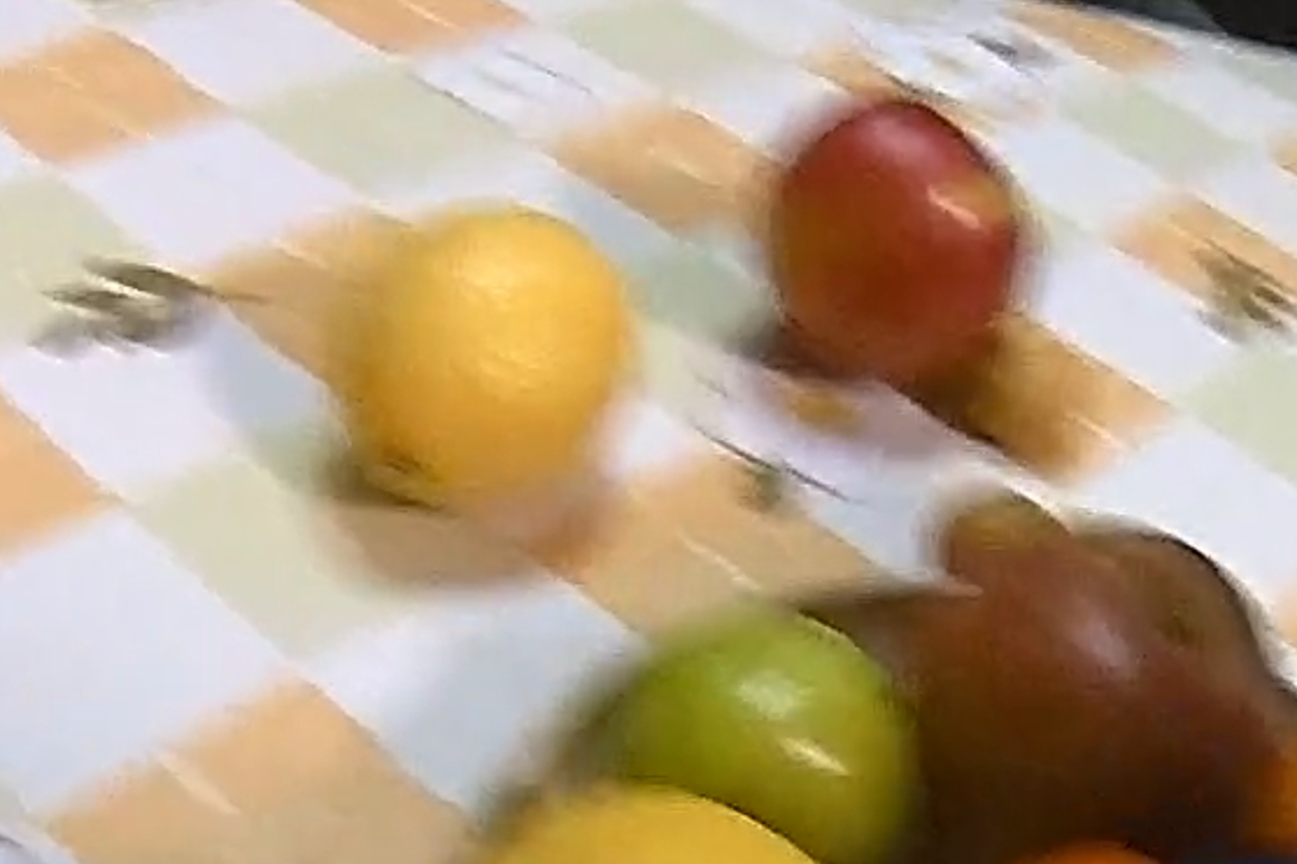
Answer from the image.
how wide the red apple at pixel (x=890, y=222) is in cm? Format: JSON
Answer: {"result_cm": 5.7}
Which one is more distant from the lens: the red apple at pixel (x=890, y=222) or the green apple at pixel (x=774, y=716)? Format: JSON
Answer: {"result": "red apple"}
